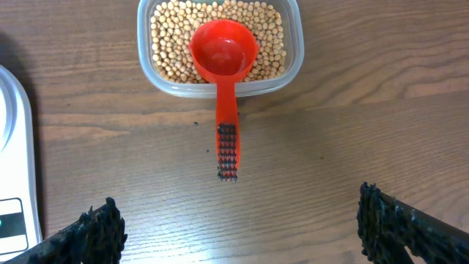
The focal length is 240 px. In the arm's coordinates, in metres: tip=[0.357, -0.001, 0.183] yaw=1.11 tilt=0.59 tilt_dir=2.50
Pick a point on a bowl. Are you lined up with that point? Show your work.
Bowl: at (258, 87)
Spot straight below the gripper: (213, 184)
Gap right in the image ~ 0.039 m
Gap up in the image ~ 0.095 m
Image right, in the arm's axes = (cos(yaw), sin(yaw)) = (cos(1.11), sin(1.11)) = (0.445, 0.896)
Image up, in the arm's axes = (-sin(yaw), cos(yaw)) = (-0.896, 0.445)
Move = gap right * image right + gap up * image up = 0.039 * (0.445, 0.896) + 0.095 * (-0.896, 0.445) = (-0.068, 0.077) m
New position = tip + move = (0.357, -0.001) + (-0.068, 0.077) = (0.289, 0.076) m
Length of the move = sqrt((-0.068)**2 + 0.077**2) = 0.103 m
Lined up (within 0.02 m)? 0.103 >= 0.02, so no
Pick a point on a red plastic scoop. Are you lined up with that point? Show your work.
Red plastic scoop: at (223, 48)
Spot straight below the gripper: (213, 184)
Gap right in the image ~ 0.006 m
Gap up in the image ~ 0.139 m
Image right, in the arm's axes = (cos(yaw), sin(yaw)) = (cos(1.11), sin(1.11)) = (0.445, 0.896)
Image up, in the arm's axes = (-sin(yaw), cos(yaw)) = (-0.896, 0.445)
Move = gap right * image right + gap up * image up = 0.006 * (0.445, 0.896) + 0.139 * (-0.896, 0.445) = (-0.122, 0.067) m
New position = tip + move = (0.357, -0.001) + (-0.122, 0.067) = (0.235, 0.066) m
Length of the move = sqrt((-0.122)**2 + 0.067**2) = 0.139 m
Lined up (within 0.02 m)? 0.139 >= 0.02, so no
